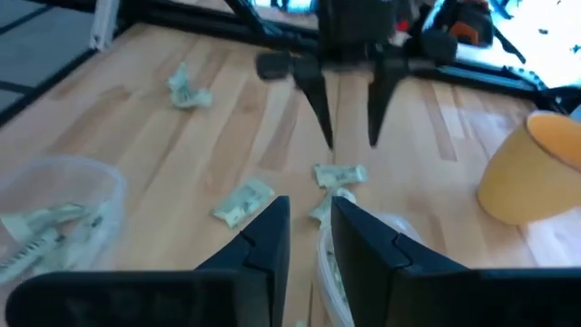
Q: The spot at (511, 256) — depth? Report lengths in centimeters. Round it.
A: 30 cm.
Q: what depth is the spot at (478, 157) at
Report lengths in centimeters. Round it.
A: 40 cm.
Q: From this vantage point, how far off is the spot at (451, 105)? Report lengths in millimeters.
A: 477 mm.
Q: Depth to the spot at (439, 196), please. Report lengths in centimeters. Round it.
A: 34 cm.
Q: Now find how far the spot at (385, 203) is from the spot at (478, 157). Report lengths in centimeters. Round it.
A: 18 cm.
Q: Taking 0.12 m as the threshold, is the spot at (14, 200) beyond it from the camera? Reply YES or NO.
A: YES.
